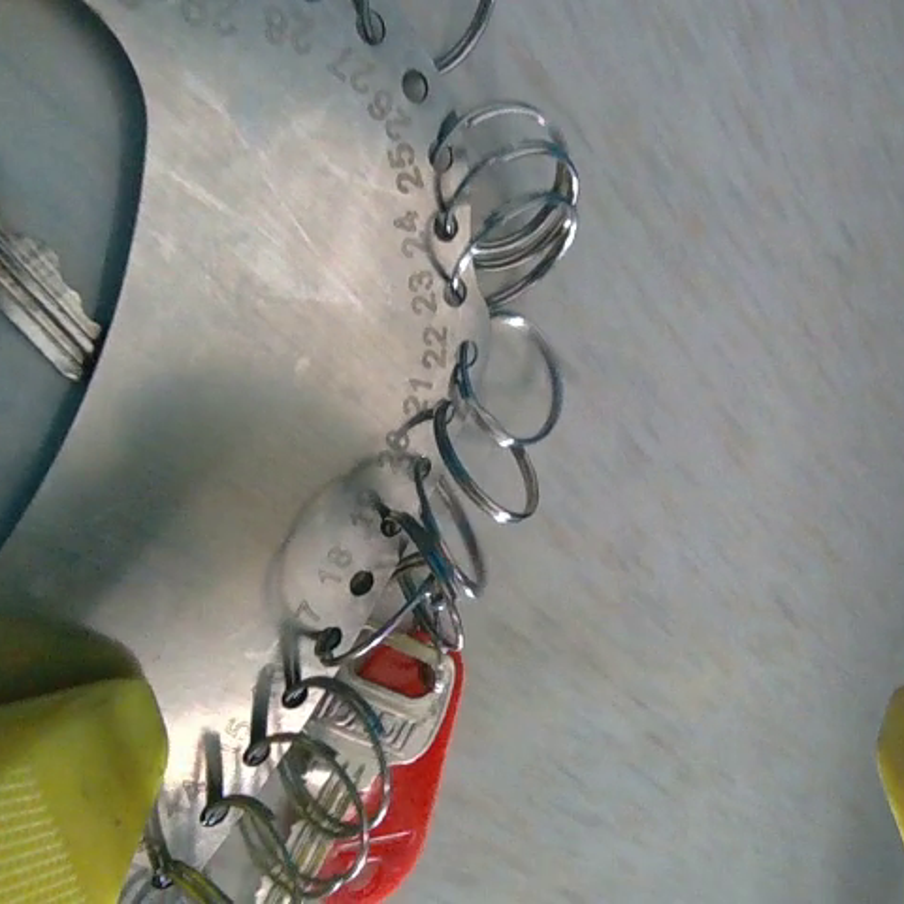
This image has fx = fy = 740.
In the image seen by the wrist camera, must the arm shift upward or downward to aim at the red-tagged key at (409,744)? Down
L/R offset to the red-tagged key at (409,744) from the tips? Round it. Left: 2 cm
